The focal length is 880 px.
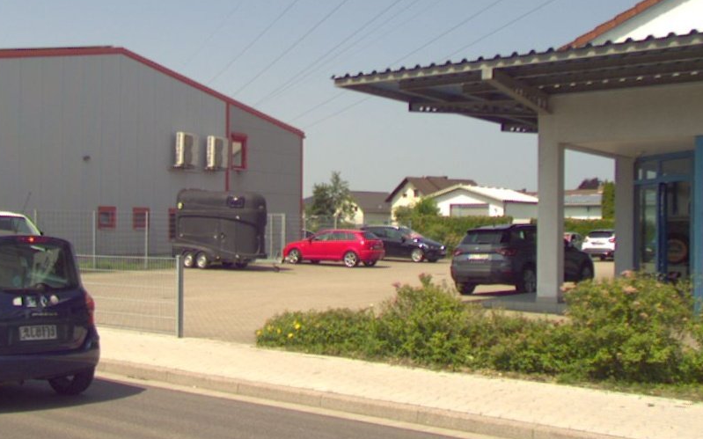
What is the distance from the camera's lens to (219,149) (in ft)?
127

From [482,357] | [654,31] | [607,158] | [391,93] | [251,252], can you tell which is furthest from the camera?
[251,252]

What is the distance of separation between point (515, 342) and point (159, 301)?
406 cm

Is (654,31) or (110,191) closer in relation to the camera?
(654,31)

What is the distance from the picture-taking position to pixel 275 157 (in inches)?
1712

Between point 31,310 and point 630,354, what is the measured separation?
18.4ft

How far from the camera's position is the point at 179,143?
121 ft

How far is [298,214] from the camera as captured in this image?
4516cm

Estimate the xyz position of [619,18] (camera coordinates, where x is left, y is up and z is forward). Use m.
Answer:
(-4.10, 3.05, 14.62)

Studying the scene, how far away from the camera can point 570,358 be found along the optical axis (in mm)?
9312

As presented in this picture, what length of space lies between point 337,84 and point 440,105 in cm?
267

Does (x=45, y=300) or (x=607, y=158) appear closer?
(x=45, y=300)

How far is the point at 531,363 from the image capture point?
932cm

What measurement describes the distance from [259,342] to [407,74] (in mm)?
4986

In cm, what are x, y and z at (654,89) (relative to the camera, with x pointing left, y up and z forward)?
(-456, 196, 1452)

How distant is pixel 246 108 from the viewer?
4170 cm

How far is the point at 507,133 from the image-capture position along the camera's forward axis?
66.8ft

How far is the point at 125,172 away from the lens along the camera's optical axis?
34.8 m

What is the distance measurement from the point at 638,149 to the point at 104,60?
75.5 feet

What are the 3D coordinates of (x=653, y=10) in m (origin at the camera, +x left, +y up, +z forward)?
(-4.55, 3.16, 14.53)

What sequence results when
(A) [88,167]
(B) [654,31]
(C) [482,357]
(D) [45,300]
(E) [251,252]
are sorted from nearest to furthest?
(D) [45,300]
(C) [482,357]
(B) [654,31]
(E) [251,252]
(A) [88,167]

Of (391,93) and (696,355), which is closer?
(696,355)

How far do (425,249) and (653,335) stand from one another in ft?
102
